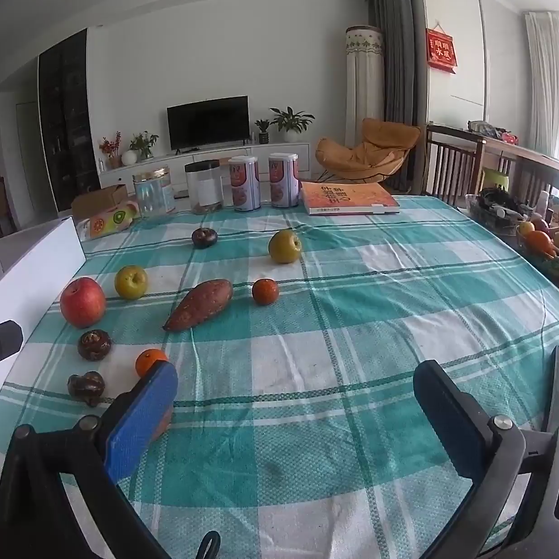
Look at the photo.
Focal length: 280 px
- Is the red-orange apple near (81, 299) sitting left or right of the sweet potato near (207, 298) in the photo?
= left
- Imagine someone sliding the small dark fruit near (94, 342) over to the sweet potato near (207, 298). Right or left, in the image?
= right
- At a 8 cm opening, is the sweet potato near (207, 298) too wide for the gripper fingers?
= No
